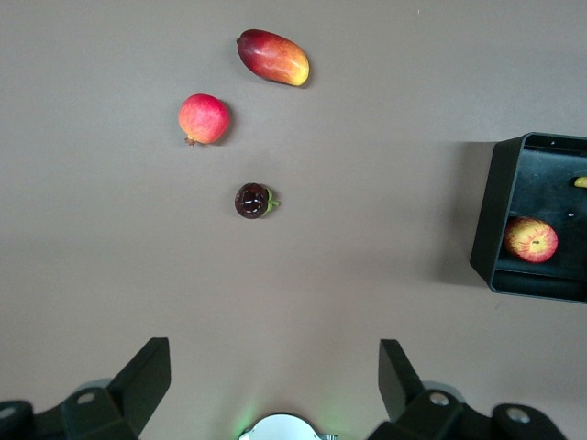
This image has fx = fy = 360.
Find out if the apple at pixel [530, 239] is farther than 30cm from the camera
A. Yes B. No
A.
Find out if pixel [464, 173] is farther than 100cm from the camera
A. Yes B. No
B.
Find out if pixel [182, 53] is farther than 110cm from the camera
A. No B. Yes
A.
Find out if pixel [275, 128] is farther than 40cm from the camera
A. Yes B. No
A.
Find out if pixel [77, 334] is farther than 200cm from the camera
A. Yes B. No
B.
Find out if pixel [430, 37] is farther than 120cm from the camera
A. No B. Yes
A.
